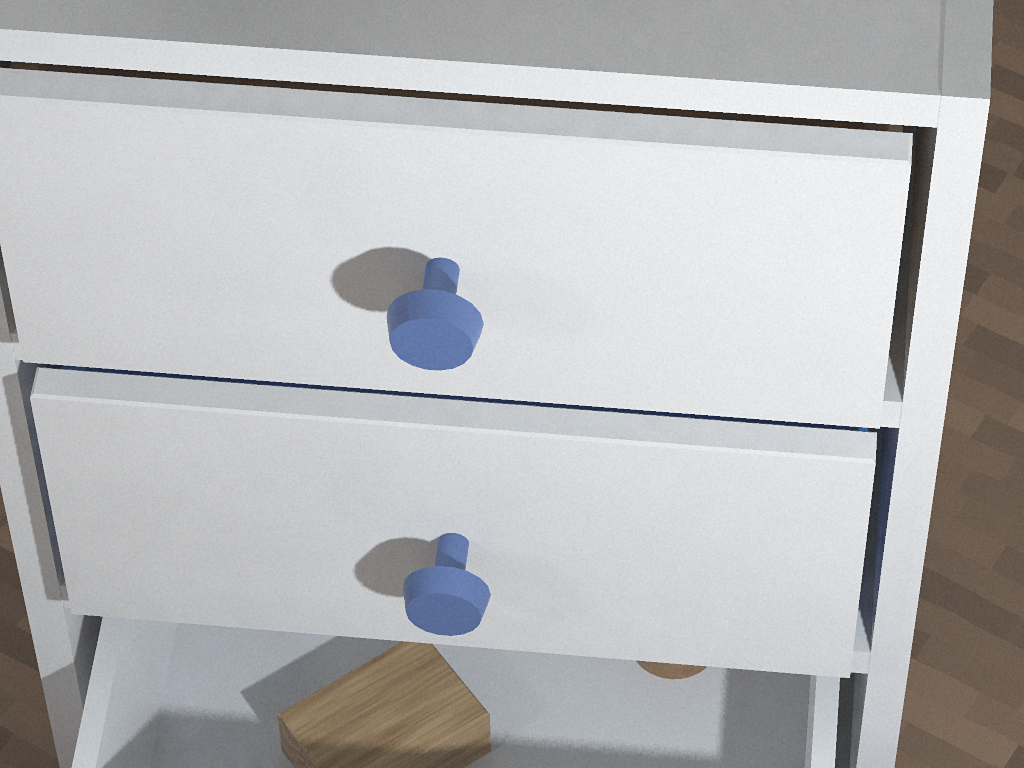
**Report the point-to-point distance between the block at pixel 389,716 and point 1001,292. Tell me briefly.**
About 34 cm.

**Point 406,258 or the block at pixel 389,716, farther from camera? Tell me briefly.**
The block at pixel 389,716, by depth.

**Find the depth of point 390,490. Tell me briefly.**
113 cm, roughly.

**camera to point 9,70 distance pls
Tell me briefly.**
Depth: 101 cm.

